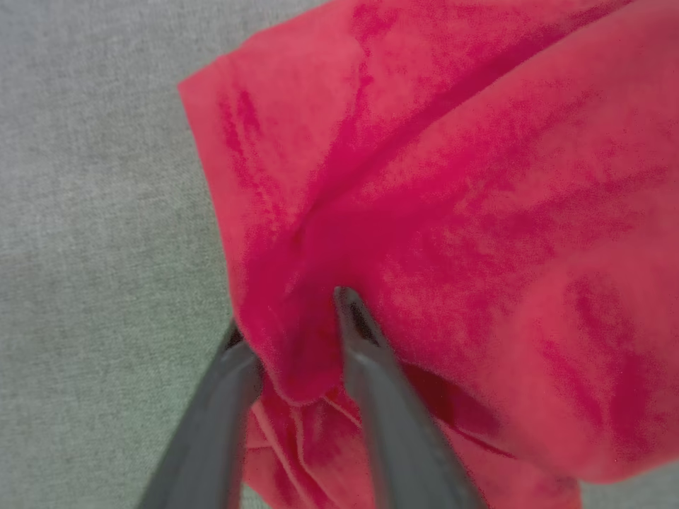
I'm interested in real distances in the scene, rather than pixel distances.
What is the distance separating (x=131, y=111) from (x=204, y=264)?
7.8 cm

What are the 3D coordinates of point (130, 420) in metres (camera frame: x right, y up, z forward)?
(-0.086, -0.069, 0.135)

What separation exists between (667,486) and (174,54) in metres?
0.272

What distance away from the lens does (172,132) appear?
0.143m

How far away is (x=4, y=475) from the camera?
13.5 centimetres

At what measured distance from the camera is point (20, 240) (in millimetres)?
141

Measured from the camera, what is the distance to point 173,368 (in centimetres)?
13.6

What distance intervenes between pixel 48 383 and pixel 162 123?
12.4 cm

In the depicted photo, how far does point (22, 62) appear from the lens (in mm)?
149

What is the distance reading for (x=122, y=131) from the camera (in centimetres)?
14.4

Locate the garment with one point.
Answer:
(489,211)

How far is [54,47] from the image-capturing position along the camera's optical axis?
0.150 m

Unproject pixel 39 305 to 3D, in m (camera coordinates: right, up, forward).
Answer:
(-0.132, -0.023, 0.139)

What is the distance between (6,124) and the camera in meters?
0.146

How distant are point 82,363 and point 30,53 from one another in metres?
0.154
